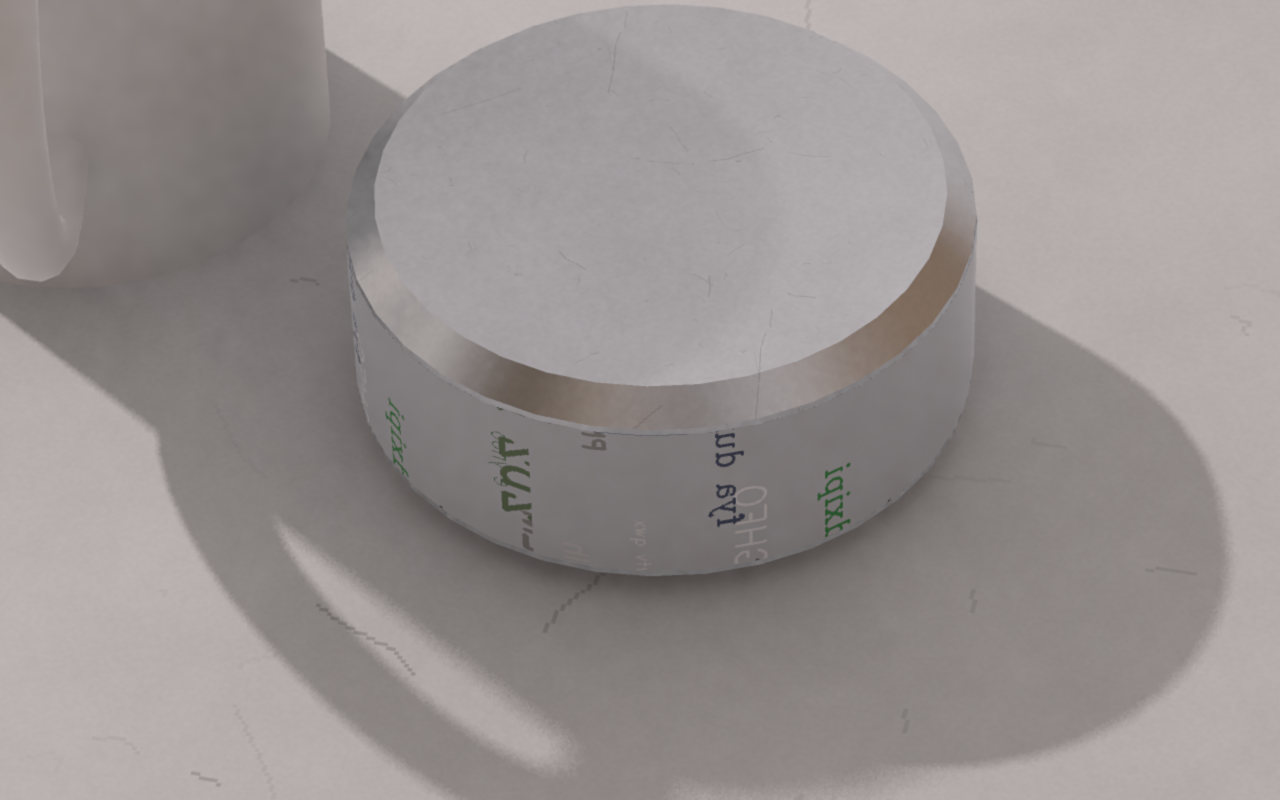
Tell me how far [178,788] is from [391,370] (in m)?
0.06

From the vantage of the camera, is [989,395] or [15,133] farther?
[989,395]

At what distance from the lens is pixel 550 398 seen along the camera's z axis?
28.70 inches

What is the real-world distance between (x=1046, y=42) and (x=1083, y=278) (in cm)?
5.2

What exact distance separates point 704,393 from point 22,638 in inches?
3.84

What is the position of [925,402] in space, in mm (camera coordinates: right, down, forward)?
(38, 0, 749)

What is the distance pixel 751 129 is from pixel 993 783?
0.327 ft

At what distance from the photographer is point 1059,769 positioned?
72.4 cm

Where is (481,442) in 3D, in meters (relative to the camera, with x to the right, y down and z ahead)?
(-0.021, 0.006, 0.739)

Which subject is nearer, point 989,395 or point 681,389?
point 681,389

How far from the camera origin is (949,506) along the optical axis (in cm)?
75.9

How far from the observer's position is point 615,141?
2.499 ft

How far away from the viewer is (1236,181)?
806mm

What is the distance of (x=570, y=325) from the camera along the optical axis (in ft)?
2.41

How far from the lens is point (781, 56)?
0.77 m

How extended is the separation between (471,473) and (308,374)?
46 mm

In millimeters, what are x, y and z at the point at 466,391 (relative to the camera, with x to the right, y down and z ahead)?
(-23, -1, 734)

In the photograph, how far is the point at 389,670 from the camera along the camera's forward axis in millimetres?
740

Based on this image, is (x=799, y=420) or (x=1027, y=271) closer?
(x=799, y=420)

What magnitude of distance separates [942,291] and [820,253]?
0.056 ft

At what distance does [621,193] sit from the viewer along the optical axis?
2.474 feet
